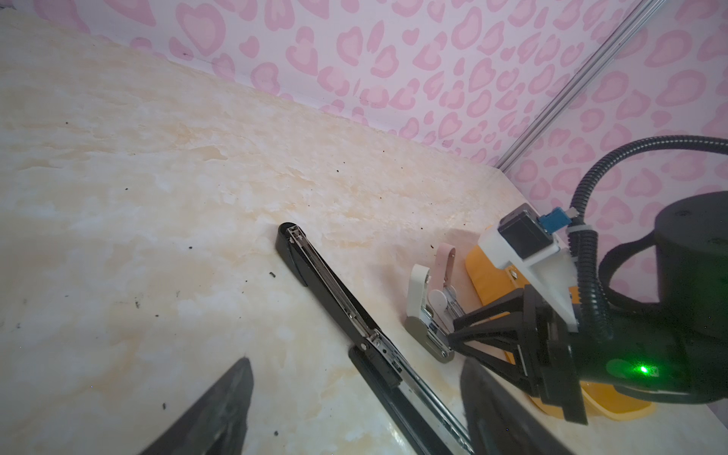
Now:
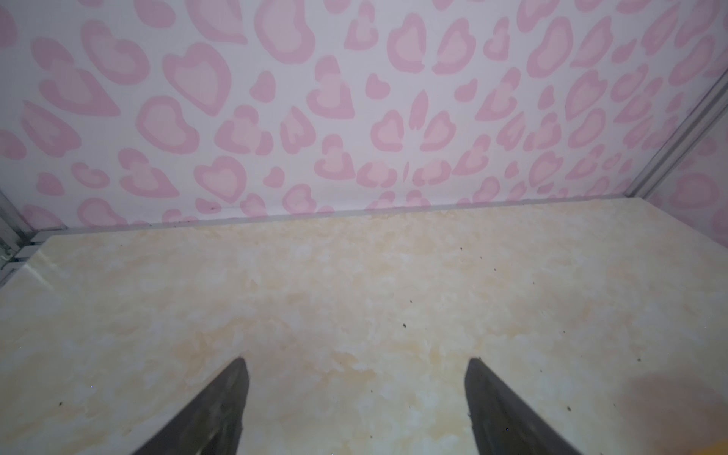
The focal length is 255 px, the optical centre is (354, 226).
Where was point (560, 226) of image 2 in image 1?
[449, 164]
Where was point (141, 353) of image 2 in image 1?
[133, 119]
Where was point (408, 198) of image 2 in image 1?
[353, 112]
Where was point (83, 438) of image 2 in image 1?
[94, 146]
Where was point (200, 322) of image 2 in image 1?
[182, 119]
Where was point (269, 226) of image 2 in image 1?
[238, 86]
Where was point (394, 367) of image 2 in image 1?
[328, 185]
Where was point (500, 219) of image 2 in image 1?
[414, 147]
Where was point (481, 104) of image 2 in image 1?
[419, 51]
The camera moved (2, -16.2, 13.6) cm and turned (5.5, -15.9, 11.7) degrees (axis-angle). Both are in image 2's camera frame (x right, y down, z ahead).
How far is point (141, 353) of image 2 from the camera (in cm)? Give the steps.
Same point in image 1: (133, 119)
Lens distortion: small, but non-square pixels can throw off triangulation
Depth ≈ 25.5 cm
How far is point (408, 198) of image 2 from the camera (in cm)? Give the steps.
Same point in image 1: (353, 112)
Lens distortion: small, but non-square pixels can throw off triangulation
Depth ≈ 49.5 cm
